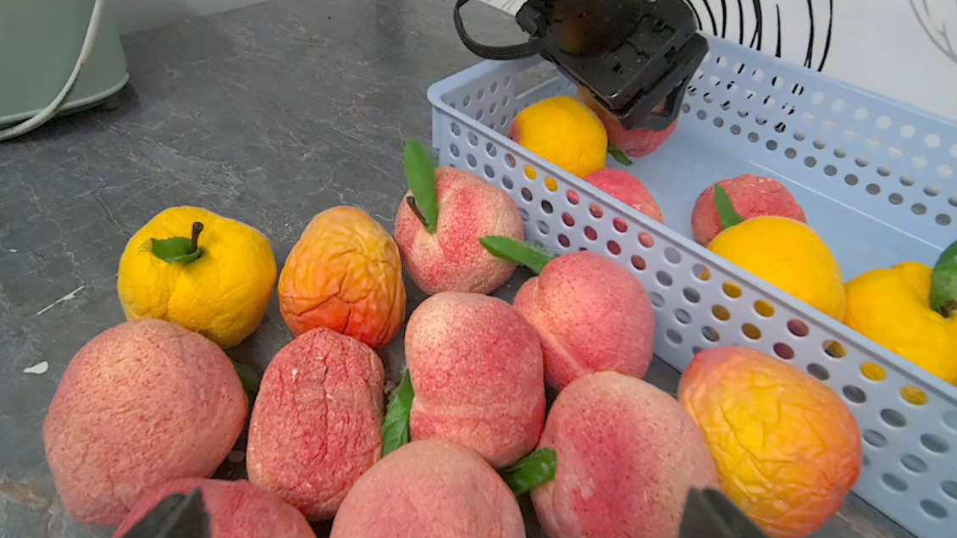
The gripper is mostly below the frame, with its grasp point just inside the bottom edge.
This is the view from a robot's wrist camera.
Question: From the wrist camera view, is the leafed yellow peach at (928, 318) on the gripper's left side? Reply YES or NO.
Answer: NO

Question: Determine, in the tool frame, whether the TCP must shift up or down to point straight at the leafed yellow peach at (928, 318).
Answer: down

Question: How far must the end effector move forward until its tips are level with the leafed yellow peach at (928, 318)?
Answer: roughly 15.8 cm

